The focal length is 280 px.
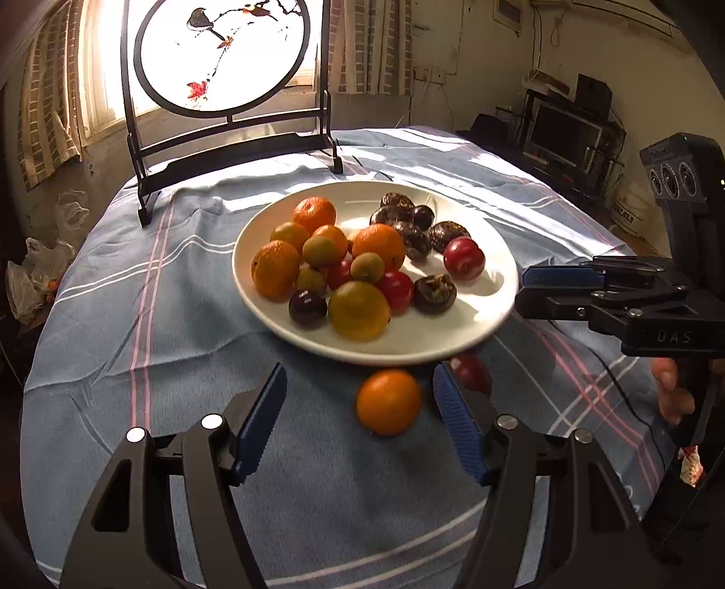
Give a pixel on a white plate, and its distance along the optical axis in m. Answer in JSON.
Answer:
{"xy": [480, 317], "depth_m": 0.207}

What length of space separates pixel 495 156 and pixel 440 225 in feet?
1.627

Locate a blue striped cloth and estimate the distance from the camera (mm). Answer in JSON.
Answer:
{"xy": [181, 354], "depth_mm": 183}

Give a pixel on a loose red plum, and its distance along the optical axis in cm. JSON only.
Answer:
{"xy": [472, 372], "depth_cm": 14.9}

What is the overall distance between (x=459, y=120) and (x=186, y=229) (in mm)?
1512

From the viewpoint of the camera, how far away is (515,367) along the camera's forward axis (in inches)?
7.47

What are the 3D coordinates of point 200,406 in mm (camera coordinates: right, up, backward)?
(-108, -74, -156)

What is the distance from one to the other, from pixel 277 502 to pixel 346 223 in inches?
10.84

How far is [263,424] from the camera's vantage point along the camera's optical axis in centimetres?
8.5

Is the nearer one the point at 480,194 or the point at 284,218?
the point at 284,218

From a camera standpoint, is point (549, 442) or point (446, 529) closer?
point (549, 442)

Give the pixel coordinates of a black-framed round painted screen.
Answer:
[222, 54]

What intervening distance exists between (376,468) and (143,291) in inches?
10.62

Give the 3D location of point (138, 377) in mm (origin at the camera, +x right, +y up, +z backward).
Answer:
(-174, -63, -162)

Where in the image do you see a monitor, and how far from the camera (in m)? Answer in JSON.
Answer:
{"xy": [566, 132], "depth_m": 1.008}

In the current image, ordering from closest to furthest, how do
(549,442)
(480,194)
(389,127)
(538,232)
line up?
(549,442) < (538,232) < (480,194) < (389,127)

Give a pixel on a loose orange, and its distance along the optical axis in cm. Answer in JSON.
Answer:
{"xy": [388, 401], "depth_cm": 14.0}

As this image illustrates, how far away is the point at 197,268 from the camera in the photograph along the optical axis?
0.233 metres

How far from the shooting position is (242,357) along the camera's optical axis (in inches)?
7.12

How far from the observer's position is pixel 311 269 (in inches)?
8.40

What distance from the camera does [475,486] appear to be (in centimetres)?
12.8

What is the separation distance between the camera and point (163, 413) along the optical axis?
0.483 feet

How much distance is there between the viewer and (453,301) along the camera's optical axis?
0.215 meters
